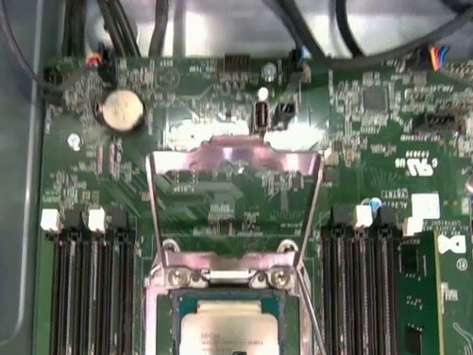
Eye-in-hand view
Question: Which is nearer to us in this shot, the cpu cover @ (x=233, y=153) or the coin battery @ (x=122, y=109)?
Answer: The cpu cover

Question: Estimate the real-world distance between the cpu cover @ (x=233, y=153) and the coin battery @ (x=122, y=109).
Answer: Approx. 0.078 meters

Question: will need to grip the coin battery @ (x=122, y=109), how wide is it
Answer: Approx. 0.020 meters

